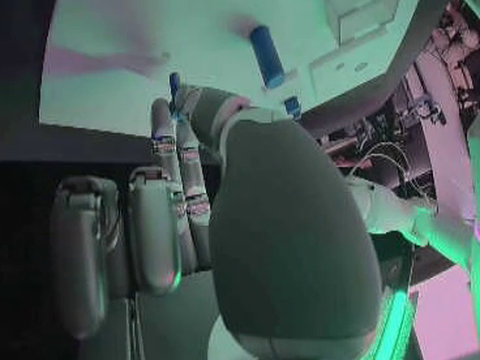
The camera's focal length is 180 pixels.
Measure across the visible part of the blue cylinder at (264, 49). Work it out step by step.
Real size ≈ 4.2 cm
Endpoints: (257, 28), (276, 85)
Apparent size = √((276 - 257)² + (85 - 28)²) = 60 px
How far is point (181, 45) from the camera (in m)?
0.125
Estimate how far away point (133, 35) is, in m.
0.102
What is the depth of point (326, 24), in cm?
13.3
